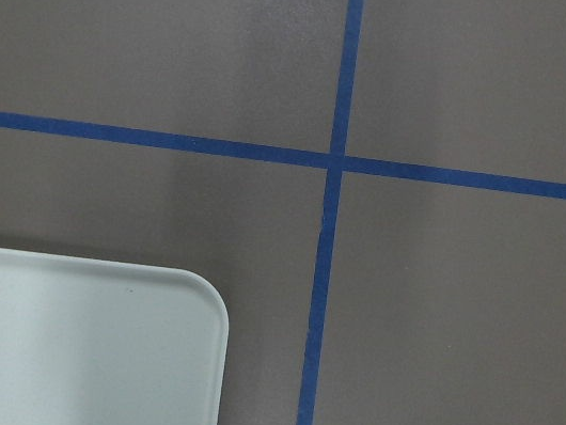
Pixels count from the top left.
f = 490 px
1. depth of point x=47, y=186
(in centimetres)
31.3 cm from the camera.
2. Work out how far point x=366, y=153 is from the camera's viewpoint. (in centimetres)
I'd estimate 32.3 cm.
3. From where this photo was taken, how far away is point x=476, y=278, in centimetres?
About 32.3 cm from the camera.
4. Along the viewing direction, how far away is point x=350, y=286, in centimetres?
About 31.9 cm from the camera.
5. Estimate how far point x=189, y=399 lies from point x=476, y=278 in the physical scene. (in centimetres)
Estimated: 19.8 cm.
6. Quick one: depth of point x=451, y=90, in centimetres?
Roughly 32.7 cm.
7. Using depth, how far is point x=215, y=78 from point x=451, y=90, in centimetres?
Best guess: 15.6 cm.
